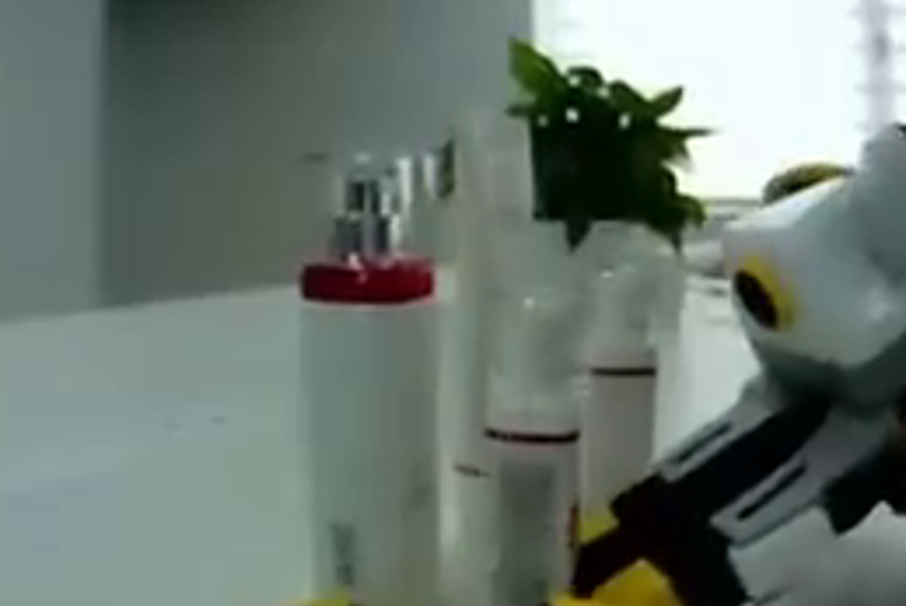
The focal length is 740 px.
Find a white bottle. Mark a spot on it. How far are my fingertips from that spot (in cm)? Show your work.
Where the fingertips would meet: pixel (417, 552), depth: about 12.4 cm
White bottle: pixel (369, 292), depth: about 23.1 cm
Forward = object depth - fingertip depth = 23.1 - 12.4 = 10.7 cm
Right of the fingertips: about -1.7 cm
Down from the fingertips: about -4.2 cm
Distance = sqrt(forward^2 + right^2 + down^2) = sqrt(10.7^2 + (-1.7)^2 + (-4.2)^2) = 11.6 cm
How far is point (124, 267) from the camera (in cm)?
366.0
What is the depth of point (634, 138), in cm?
95.4
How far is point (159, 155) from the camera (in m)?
3.482
